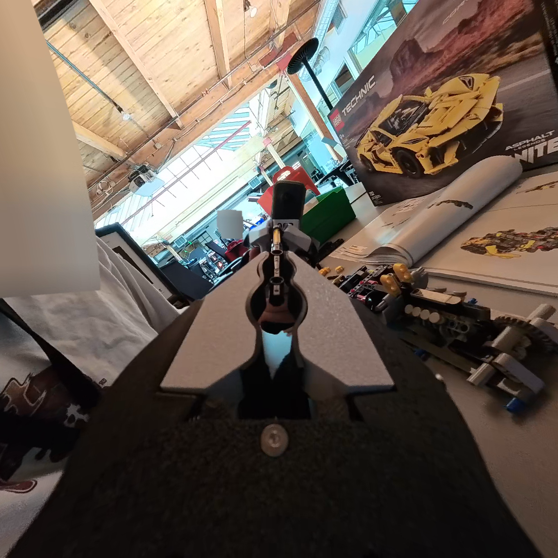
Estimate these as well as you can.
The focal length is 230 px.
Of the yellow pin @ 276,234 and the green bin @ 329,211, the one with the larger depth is the green bin.
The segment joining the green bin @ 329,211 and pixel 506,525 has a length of 0.664 metres.
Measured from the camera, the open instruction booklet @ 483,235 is 0.262 metres away.
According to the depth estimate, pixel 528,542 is 0.040 metres from the camera.
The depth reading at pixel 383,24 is 4.260 metres.
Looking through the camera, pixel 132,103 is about 3.668 metres away.
